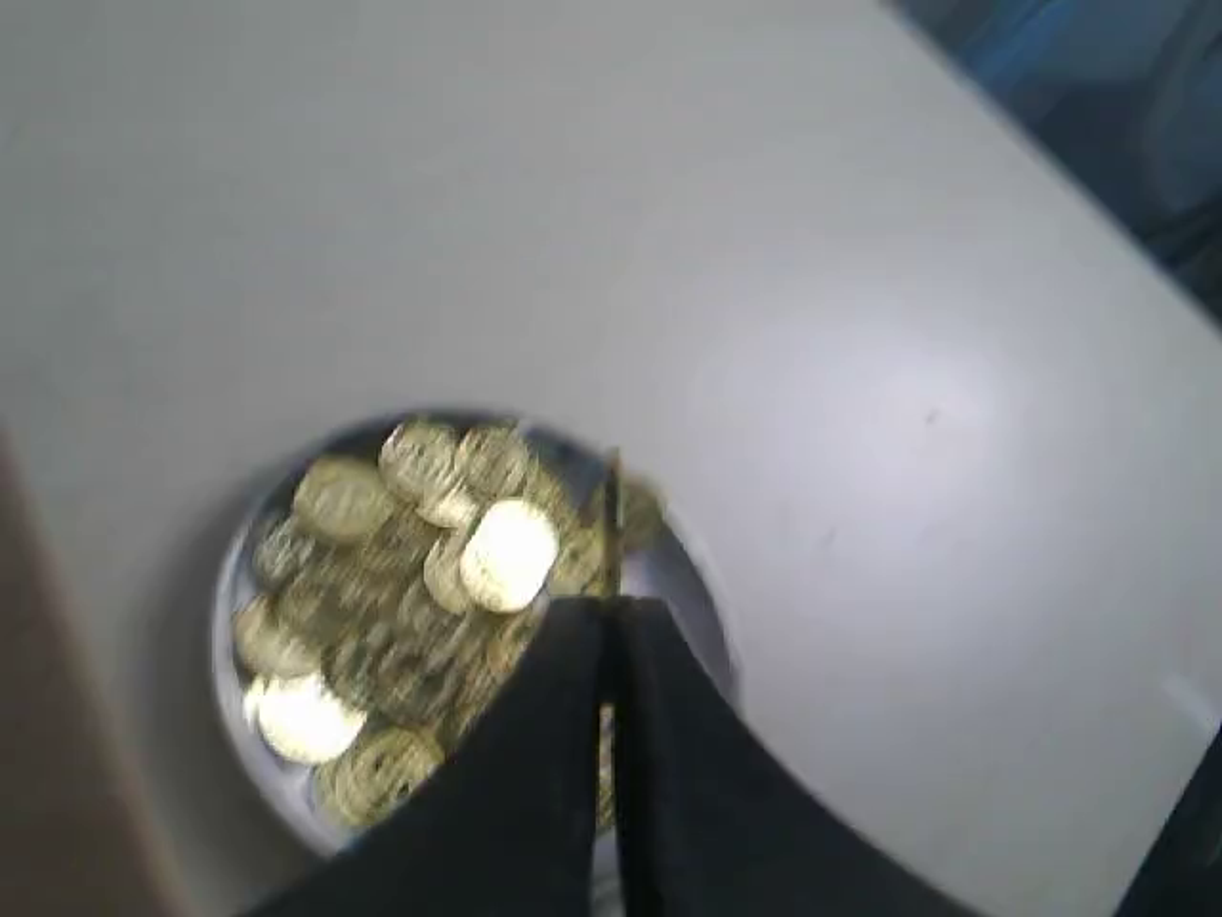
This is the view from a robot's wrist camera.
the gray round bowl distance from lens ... 0.409 metres.
